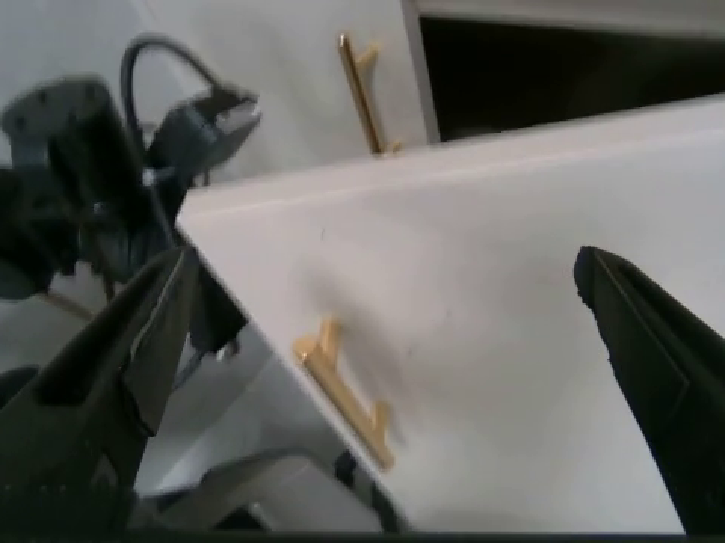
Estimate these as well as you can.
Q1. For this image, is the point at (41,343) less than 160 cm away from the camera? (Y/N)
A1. Y.

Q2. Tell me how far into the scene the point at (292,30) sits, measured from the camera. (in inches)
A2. Around 17.3 in.

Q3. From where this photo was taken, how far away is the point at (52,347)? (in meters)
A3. Around 0.717 m.

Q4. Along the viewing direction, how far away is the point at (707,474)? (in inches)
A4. Around 3.0 in.

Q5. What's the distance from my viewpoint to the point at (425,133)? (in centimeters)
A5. Around 42.8 cm.

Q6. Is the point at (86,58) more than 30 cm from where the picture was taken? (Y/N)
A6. Y.

